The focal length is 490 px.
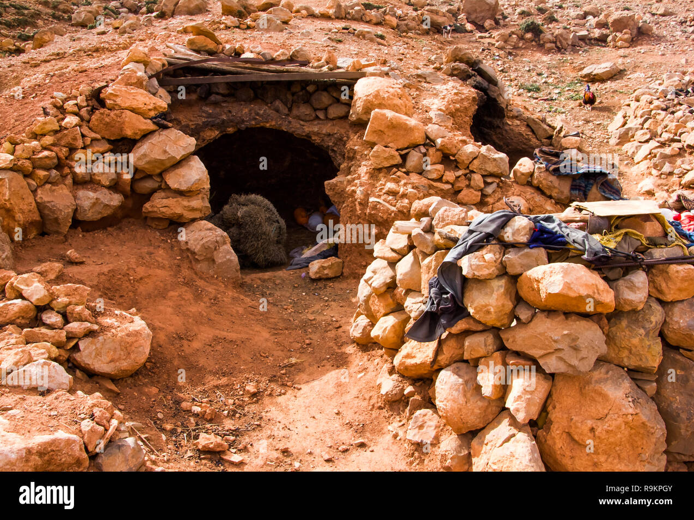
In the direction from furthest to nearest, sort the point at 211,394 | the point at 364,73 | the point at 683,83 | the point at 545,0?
the point at 545,0
the point at 683,83
the point at 364,73
the point at 211,394

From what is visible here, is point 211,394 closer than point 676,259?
No

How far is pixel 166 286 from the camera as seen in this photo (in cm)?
509

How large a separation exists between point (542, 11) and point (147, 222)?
1385 centimetres

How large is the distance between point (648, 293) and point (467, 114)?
15.8ft

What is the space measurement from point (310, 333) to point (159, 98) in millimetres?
3670

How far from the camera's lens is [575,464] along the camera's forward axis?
3.03 m

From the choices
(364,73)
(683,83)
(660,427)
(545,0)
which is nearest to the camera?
(660,427)

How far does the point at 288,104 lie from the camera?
7337 millimetres

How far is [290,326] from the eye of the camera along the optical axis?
533cm

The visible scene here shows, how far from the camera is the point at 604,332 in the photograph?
317 centimetres

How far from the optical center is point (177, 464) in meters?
3.14

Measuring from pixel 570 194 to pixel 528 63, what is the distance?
6555 millimetres

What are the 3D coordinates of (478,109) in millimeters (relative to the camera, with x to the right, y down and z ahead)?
(2196, -2509, 8241)

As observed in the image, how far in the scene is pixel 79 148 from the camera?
536 cm

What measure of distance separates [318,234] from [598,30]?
959 centimetres

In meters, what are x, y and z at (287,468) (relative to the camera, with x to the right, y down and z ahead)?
(-0.40, 1.40, 3.31)

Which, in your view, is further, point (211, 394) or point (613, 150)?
point (613, 150)

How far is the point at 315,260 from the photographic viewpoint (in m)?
6.98

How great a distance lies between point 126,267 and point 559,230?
3998 millimetres

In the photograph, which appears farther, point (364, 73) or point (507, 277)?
point (364, 73)

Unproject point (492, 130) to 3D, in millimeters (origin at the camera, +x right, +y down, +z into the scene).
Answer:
(2430, -2161, 8265)
